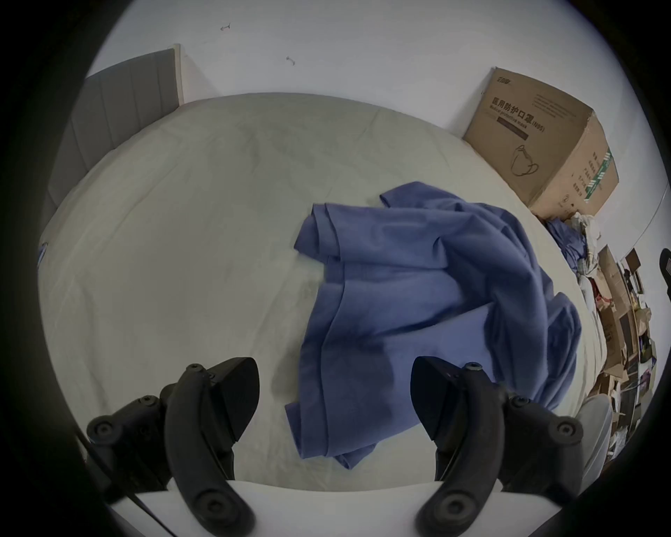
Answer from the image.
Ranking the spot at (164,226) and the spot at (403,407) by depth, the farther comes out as the spot at (164,226).
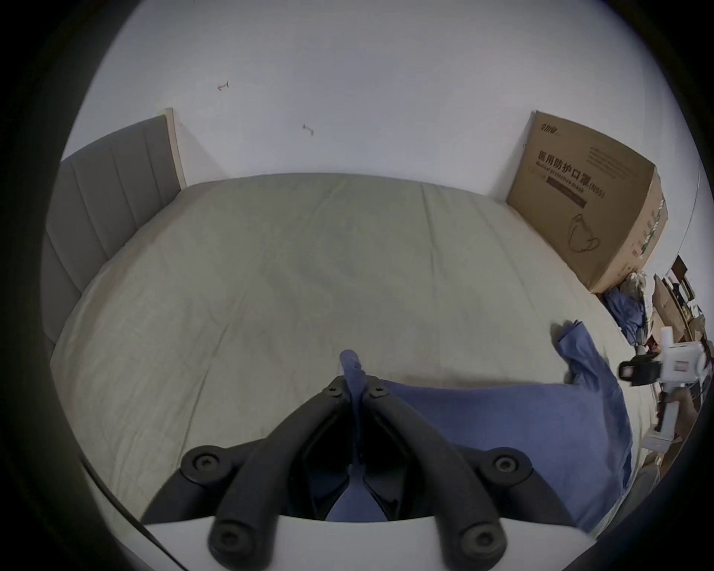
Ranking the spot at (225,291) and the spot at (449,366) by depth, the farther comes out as the spot at (225,291).
